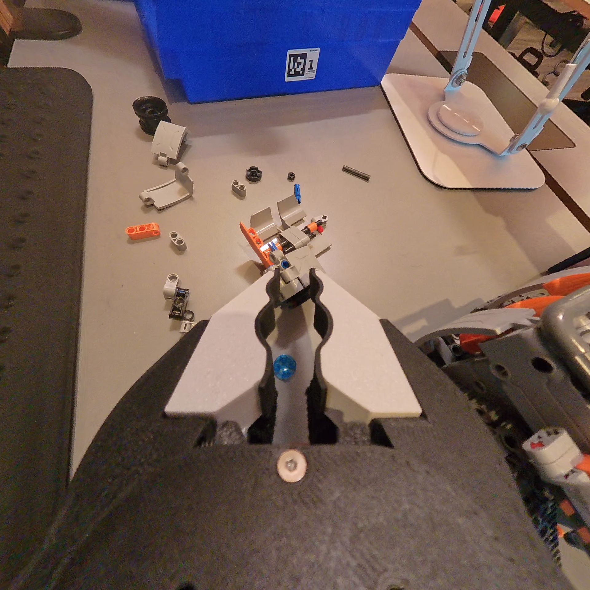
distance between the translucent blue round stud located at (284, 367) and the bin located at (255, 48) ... 0.317 m
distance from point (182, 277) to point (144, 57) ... 0.317 m
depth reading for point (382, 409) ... 0.064 m
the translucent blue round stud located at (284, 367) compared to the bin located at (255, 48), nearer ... The translucent blue round stud
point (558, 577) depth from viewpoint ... 0.040 m
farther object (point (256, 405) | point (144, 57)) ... Point (144, 57)
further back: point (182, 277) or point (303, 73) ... Point (303, 73)
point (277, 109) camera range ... 0.299 m
